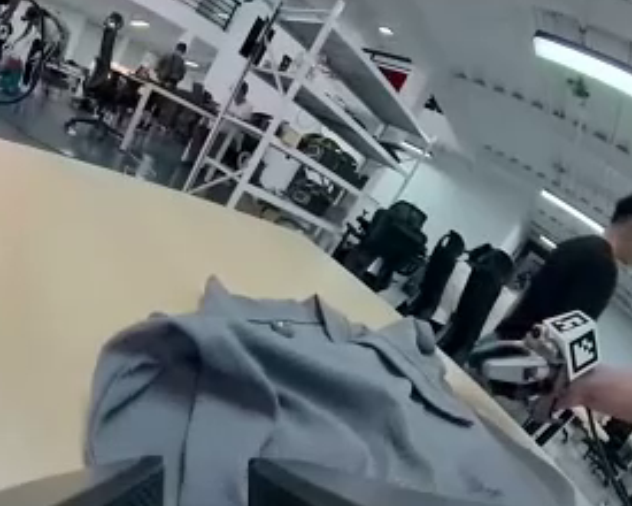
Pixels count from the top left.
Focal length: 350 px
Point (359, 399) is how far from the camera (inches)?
It's about 9.3 in away.
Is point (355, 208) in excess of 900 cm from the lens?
No.
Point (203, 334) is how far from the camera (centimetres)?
That's 17.8 cm.
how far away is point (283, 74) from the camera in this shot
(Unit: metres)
Estimated at 2.273 m.
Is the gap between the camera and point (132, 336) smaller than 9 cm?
No.
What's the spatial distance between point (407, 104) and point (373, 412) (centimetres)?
About 424.6 cm, straight-line.
